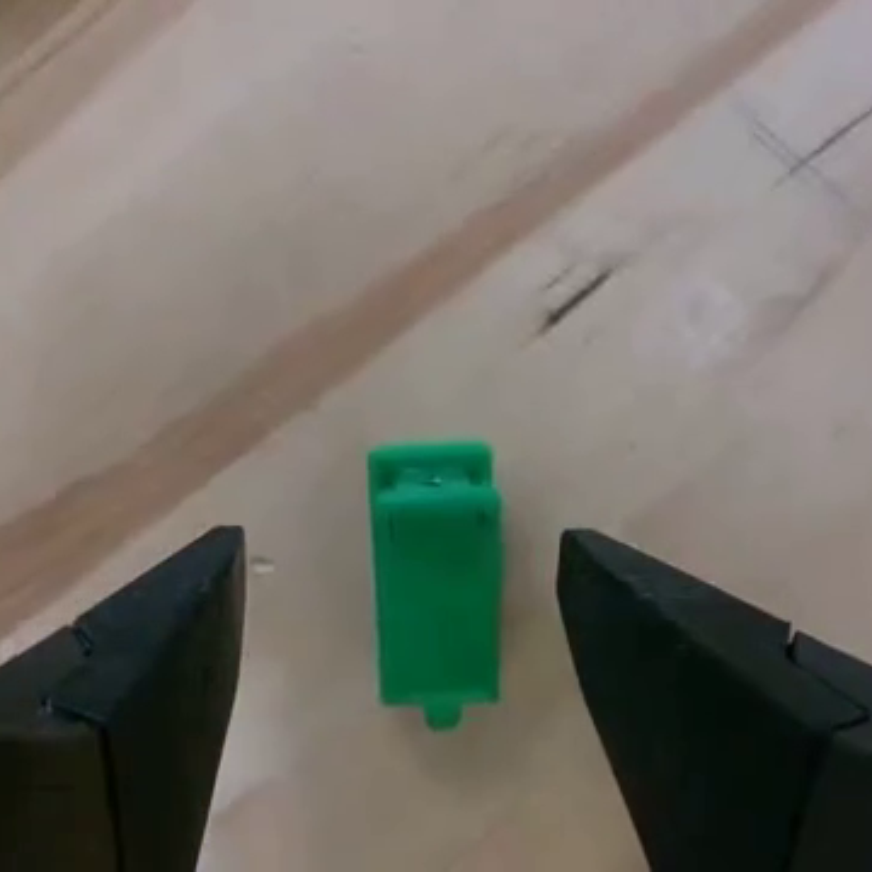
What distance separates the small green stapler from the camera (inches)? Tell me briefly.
Roughly 4.3 inches.

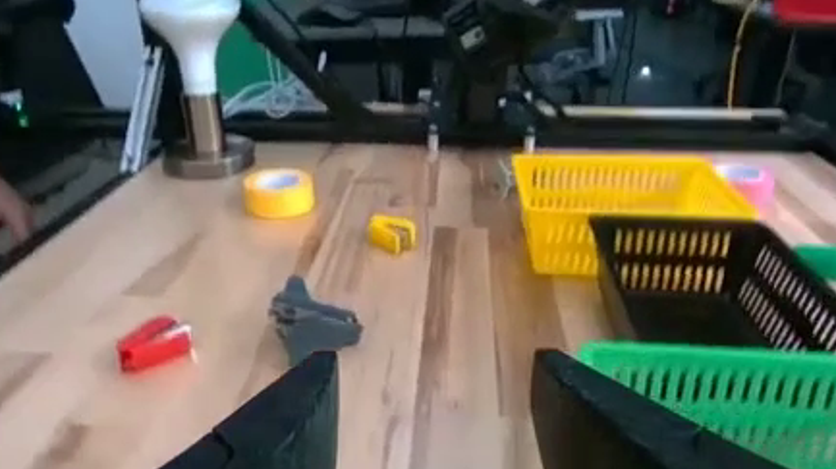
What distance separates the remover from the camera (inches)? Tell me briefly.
Roughly 14.4 inches.

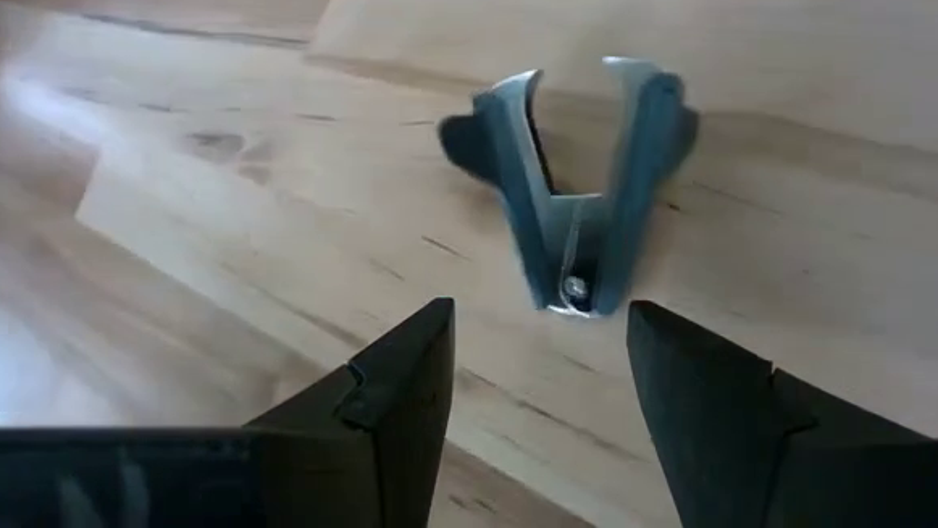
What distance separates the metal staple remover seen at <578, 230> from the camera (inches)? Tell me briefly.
Roughly 4.6 inches.

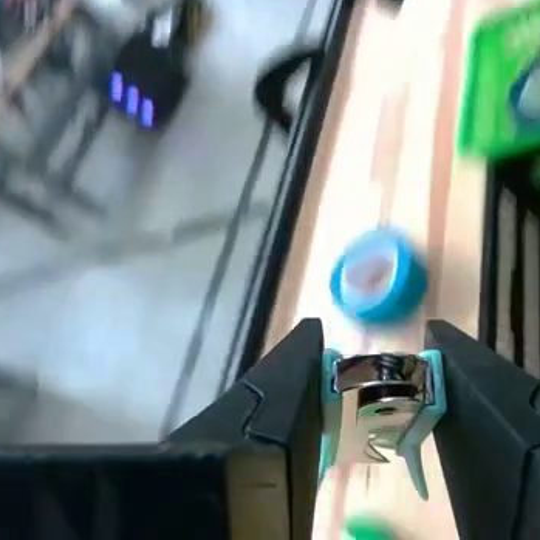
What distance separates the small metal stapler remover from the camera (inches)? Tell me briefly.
Roughly 3.4 inches.

